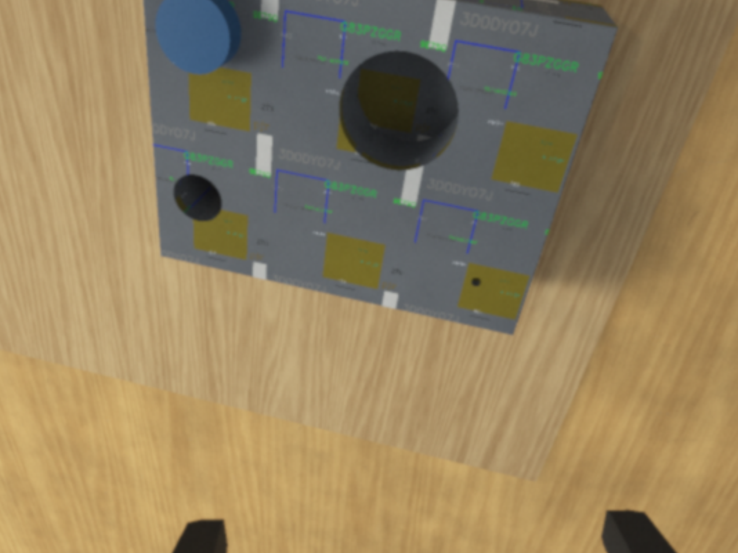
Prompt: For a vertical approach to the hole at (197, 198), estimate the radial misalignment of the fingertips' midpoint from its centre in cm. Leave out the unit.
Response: 13.8

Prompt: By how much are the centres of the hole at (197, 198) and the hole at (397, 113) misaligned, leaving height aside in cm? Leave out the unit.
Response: 11.6

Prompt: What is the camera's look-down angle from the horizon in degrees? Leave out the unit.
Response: 56

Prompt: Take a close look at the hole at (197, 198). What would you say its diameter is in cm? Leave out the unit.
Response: 2.7

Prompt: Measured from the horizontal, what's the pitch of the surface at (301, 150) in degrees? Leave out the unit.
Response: 0

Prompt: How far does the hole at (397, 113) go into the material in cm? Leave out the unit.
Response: 4.0

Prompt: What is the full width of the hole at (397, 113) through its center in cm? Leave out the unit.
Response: 5.4

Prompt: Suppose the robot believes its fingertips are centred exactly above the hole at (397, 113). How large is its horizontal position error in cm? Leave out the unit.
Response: 5.1

